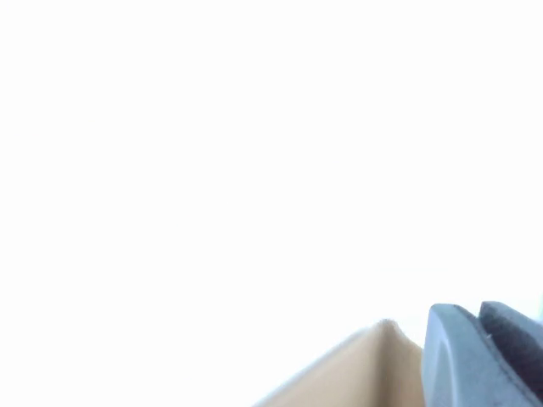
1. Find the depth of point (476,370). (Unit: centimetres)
8.2 cm
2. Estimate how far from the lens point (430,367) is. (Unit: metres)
0.109 m
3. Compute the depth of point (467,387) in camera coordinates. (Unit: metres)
0.077 m
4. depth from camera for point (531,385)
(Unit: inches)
3.5 in
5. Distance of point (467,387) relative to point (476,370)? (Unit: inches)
0.2 in
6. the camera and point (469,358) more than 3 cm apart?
Yes
